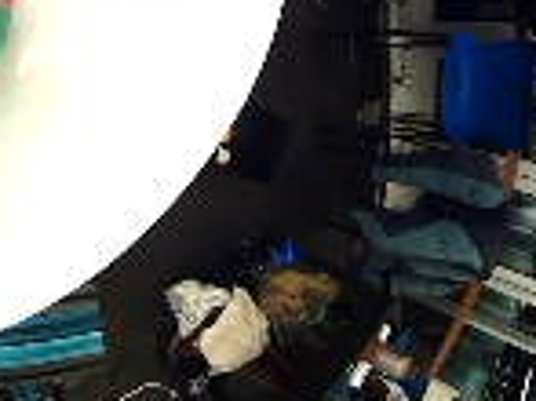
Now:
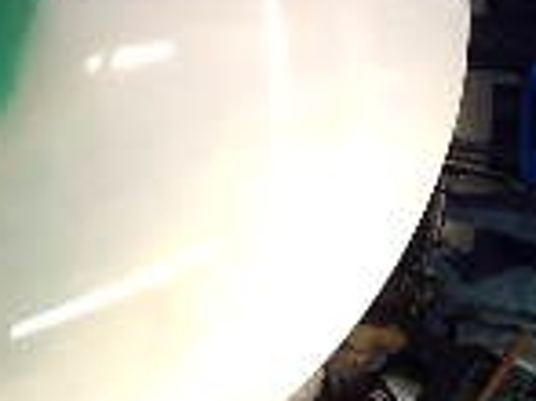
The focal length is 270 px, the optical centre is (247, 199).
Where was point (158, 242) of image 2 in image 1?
[51, 117]
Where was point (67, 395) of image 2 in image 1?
[10, 190]
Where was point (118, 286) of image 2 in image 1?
[35, 134]
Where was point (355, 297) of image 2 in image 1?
[171, 169]
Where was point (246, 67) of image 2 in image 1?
[84, 51]
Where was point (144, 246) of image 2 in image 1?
[45, 118]
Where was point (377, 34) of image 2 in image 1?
[163, 23]
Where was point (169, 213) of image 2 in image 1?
[55, 106]
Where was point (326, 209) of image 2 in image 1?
[132, 110]
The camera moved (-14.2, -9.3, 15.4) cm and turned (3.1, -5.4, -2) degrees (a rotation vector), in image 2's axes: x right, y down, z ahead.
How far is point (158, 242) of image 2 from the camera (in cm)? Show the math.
Same point in image 1: (51, 117)
Lens distortion: too large to triangulate
Depth ≈ 9.9 cm
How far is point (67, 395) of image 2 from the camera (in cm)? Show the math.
Same point in image 1: (10, 190)
Lens distortion: too large to triangulate
Depth ≈ 9.0 cm
